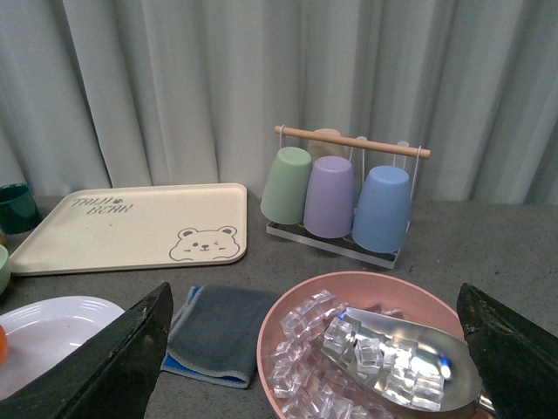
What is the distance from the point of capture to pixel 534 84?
63.1 cm

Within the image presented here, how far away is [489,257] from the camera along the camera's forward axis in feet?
1.871

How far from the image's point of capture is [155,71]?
2.018ft

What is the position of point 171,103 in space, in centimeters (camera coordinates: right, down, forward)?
(-20.4, -20.8, 65.3)

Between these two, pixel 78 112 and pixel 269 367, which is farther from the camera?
pixel 78 112

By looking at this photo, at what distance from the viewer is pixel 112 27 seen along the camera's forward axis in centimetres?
59.0

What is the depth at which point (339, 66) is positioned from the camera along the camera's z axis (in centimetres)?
62.4

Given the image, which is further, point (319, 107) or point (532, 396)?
point (319, 107)

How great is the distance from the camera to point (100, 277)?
538 millimetres

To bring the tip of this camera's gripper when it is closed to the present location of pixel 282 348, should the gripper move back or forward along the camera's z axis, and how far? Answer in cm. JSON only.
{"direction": "forward", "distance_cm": 24.0}

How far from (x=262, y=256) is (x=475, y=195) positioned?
0.513m

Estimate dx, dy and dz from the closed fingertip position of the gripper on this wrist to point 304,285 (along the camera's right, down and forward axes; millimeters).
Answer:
(19, 55, 274)

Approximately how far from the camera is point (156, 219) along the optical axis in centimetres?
67.1

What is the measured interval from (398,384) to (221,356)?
7.83 inches

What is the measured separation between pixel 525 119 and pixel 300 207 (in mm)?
483

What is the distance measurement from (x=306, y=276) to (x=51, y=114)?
1.877ft

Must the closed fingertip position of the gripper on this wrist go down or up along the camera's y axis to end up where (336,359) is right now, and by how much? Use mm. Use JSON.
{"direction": "down", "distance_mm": 113}

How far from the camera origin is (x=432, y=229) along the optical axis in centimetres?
64.8

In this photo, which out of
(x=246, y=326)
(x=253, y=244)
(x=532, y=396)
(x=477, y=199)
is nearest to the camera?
(x=532, y=396)

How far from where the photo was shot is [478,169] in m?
0.725

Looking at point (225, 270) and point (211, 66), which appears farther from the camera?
point (211, 66)

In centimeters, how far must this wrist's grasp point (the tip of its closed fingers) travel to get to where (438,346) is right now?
26.2

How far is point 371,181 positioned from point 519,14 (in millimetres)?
396

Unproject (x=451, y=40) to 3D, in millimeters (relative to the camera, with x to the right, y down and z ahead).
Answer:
(315, -317, 630)

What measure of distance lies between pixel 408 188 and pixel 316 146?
0.190m

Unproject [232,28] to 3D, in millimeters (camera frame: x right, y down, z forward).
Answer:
(-81, -320, 595)

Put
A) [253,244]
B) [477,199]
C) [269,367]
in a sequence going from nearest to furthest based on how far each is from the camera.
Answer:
1. [269,367]
2. [253,244]
3. [477,199]
